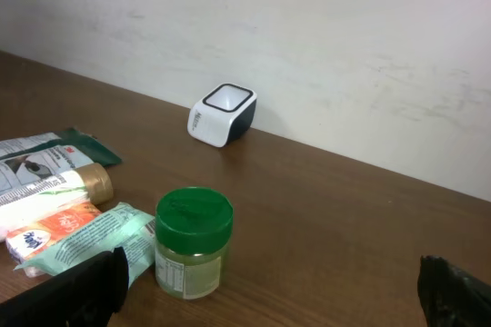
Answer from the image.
[request] If the green-lidded jar stays put, which way does the cream tube go to reach it, right or left?
[reply] Right.
[request] jaws left of the teal packet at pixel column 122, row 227?
[reply] Nope.
